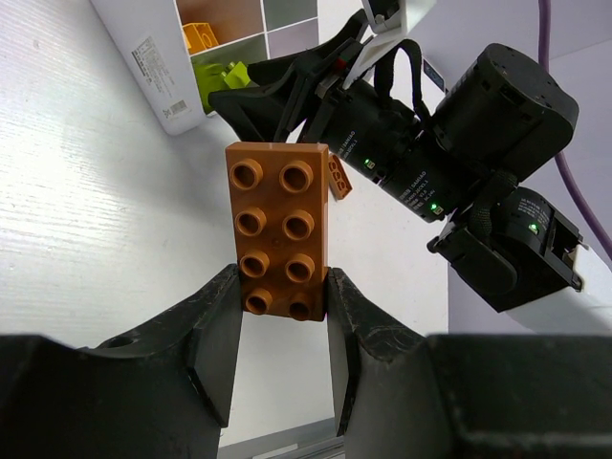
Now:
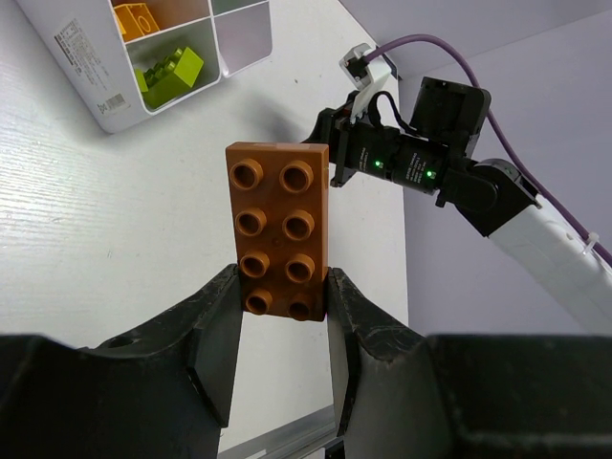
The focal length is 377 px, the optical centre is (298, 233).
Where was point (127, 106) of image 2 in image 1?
[188, 111]
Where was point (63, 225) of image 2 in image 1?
[128, 214]
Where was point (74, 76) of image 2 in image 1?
[145, 85]
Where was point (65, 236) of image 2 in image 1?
[129, 224]
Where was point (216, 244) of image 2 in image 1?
hidden
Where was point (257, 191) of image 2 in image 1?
moved
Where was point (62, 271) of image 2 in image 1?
[125, 254]
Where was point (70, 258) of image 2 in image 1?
[132, 243]
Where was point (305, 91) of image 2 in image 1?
hidden
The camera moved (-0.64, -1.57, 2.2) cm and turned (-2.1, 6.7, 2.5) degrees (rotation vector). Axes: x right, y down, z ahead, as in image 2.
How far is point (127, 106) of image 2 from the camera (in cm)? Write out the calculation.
Match in image 1: (188, 111)
Lens distortion: small
Corrected for the turn = (188, 111) rotated by (2.1, -6.7, -2.5) degrees = (131, 96)
Shift in y = 96 − 106 = -10 px
Pixels from centre = 96 − 233 = -137 px
Depth = (focal length × move down − pixels from centre × move ahead) ÷ shift = (377 × (-1.57) − (-137) × 2.2) ÷ (-10) = (-591.89 − (-301.4)) ÷ (-10) = -290.49 ÷ (-10) = 29.0 cm
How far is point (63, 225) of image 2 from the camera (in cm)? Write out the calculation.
Match in image 1: (128, 214)
Lens distortion: small
Corrected for the turn = (128, 214) rotated by (2.1, -6.7, -2.5) degrees = (70, 207)
Shift in y = 207 − 225 = -18 px
Pixels from centre = 207 − 233 = -26 px
Depth = (focal length × move down − pixels from centre × move ahead) ÷ shift = (377 × (-1.57) − (-26) × 2.2) ÷ (-18) = (-591.89 − (-57.2)) ÷ (-18) = -534.69 ÷ (-18) = 29.7 cm
